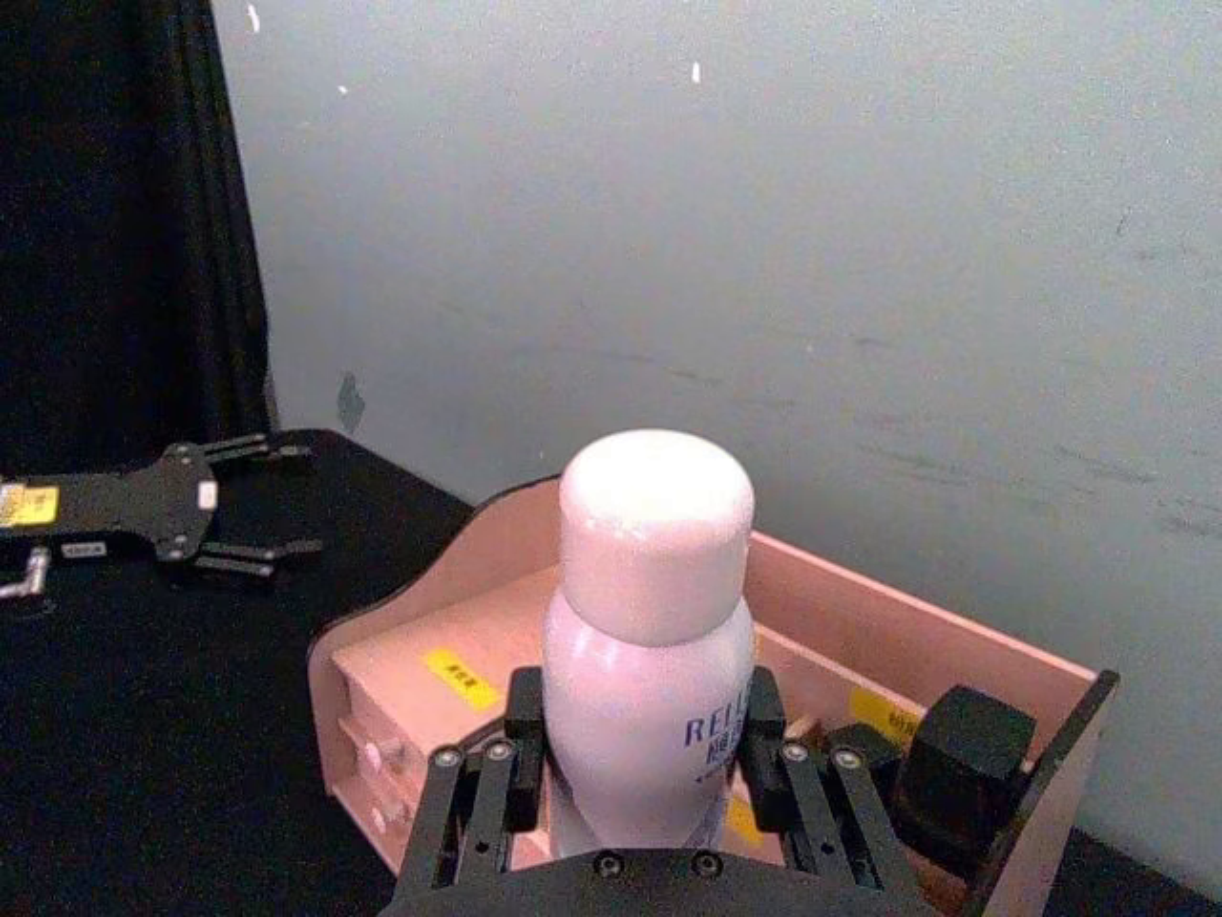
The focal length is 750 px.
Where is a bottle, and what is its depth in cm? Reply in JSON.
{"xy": [646, 625], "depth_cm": 12.1}
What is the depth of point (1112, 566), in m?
0.35
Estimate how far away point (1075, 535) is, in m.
0.36
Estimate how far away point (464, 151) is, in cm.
61.4
